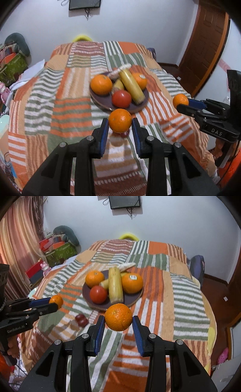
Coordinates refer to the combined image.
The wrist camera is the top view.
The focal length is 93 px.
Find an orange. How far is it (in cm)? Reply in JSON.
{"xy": [120, 120], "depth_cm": 11.7}
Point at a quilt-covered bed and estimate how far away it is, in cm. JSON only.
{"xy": [60, 90], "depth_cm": 25.1}
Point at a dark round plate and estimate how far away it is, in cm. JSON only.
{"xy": [140, 105], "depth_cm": 26.0}
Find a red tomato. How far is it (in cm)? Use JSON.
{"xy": [121, 98], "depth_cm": 22.7}
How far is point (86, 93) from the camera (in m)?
0.27
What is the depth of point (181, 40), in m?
1.41
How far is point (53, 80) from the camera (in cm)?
28.2
